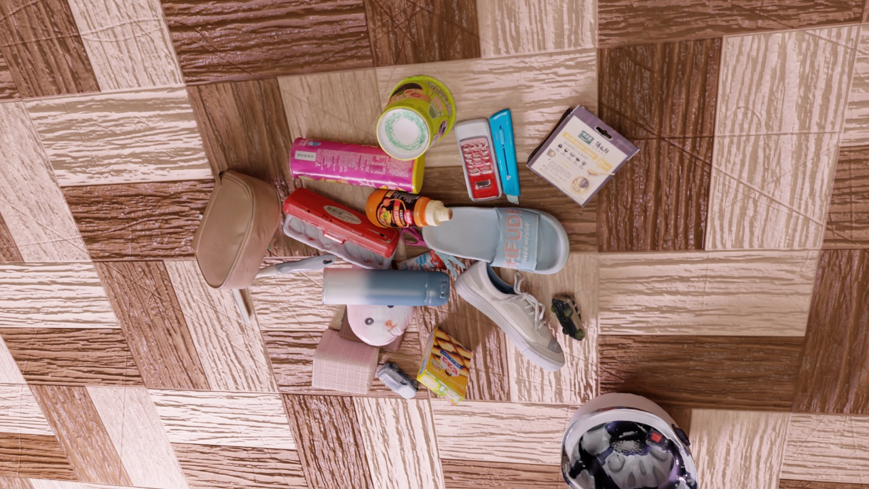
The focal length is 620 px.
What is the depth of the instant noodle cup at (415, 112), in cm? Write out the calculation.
Edges: (416, 75), (415, 158)
Actual size ≈ 12.4 cm
Size in pixels = √((416 − 415)² + (158 − 75)²) = 83 px
Depth = focal length × actual size ÷ size in pixels = 620 × 12.4 ÷ 83 = 92.6 cm
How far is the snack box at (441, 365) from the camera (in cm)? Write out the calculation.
Edges: (435, 326), (456, 404)
Actual size ≈ 14.6 cm
Size in pixels = √((456 − 435)² + (404 − 326)²) = 81 px
Depth = focal length × actual size ÷ size in pixels = 620 × 14.6 ÷ 81 = 111.8 cm
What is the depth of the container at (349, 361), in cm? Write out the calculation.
Edges: (313, 355), (374, 372)
Actual size ≈ 12.4 cm
Size in pixels = √((374 − 313)² + (372 − 355)²) = 63 px
Depth = focal length × actual size ÷ size in pixels = 620 × 12.4 ÷ 63 = 122.0 cm
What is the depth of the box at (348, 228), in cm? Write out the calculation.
Edges: (282, 206), (393, 255)
Actual size ≈ 21.0 cm
Size in pixels = √((393 − 282)² + (255 − 206)²) = 121 px
Depth = focal length × actual size ÷ size in pixels = 620 × 21.0 ÷ 121 = 107.6 cm
